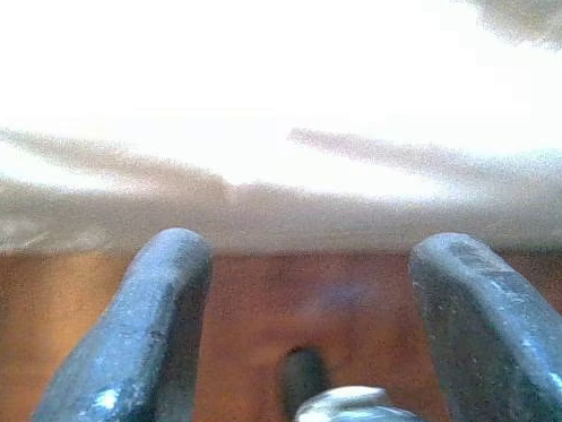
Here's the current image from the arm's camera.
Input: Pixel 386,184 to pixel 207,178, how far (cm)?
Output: I'd say 10.7 centimeters.
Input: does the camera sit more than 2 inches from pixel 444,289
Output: yes
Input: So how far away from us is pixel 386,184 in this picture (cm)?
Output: The camera is 27.5 centimeters from pixel 386,184.
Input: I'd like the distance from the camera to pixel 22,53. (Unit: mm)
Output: It's 252 millimeters away.
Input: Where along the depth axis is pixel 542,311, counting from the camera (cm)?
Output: It's 6.6 centimeters away.
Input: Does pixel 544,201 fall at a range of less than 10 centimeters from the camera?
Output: no
